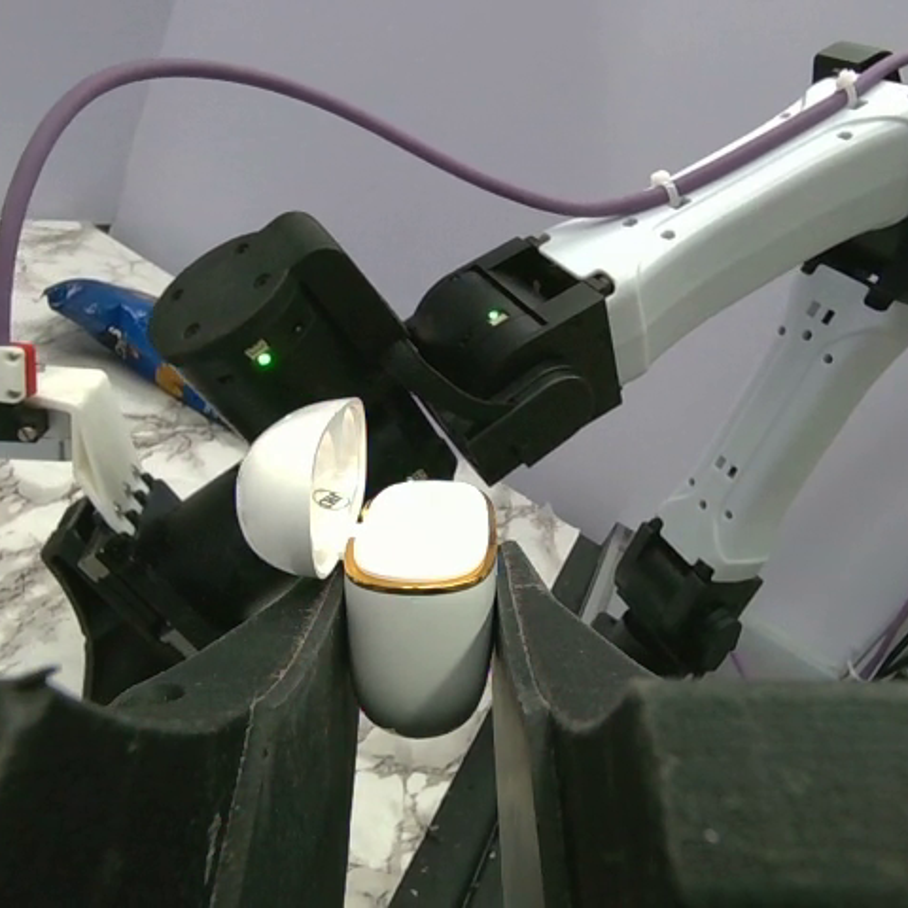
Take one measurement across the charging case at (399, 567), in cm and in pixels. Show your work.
Actual span: about 5.2 cm
Edges: (293, 413), (484, 688)
Span in the image = sqrt((484 - 293)^2 + (688 - 413)^2) = 335 px
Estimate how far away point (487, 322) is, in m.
0.29
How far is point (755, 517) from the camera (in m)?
0.45
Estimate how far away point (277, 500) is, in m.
0.11
